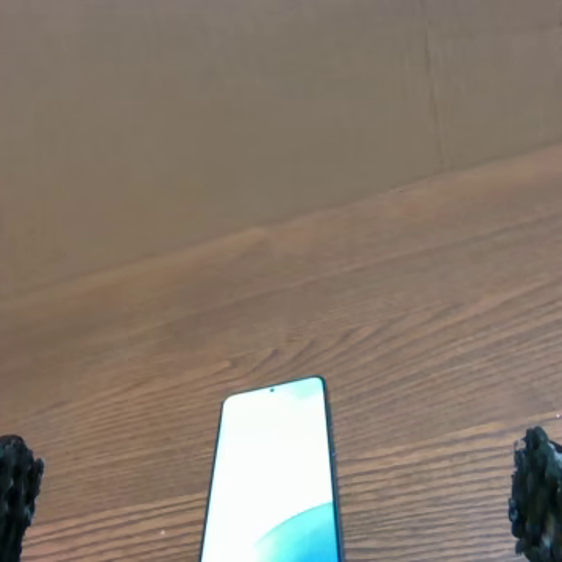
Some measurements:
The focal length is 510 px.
> Would you say the phone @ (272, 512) is less than 40 centimetres from the gripper's fingertips? Yes or no?
Yes.
